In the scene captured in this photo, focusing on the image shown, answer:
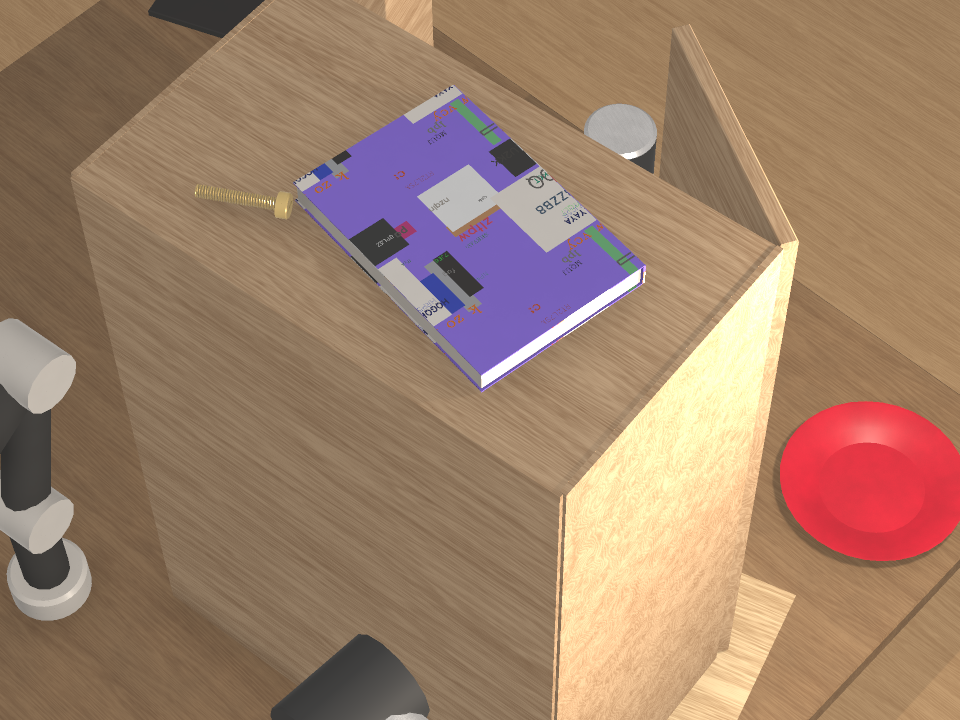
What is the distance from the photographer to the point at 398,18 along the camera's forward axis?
199.2cm

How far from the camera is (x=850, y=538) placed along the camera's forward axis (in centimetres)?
215.9

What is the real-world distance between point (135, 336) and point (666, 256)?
43.4 centimetres

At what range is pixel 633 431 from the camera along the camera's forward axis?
5.010ft

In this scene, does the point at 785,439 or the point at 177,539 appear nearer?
the point at 177,539

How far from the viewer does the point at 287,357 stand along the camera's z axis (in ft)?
5.27

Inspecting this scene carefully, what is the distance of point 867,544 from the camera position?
7.068 feet

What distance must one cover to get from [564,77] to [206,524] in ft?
5.03

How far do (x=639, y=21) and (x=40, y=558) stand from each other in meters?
1.63

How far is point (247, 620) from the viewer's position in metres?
2.05

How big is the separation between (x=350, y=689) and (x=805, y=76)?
1932mm

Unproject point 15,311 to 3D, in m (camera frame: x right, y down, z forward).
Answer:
(-0.473, -0.049, 2.332)

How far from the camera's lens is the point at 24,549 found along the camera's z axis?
2048 mm

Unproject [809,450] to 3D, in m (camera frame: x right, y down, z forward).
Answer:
(0.319, 0.088, 2.214)

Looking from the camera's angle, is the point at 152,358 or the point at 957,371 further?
the point at 957,371

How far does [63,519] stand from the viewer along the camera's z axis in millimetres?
2032

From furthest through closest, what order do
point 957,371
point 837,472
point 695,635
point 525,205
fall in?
point 957,371
point 837,472
point 695,635
point 525,205
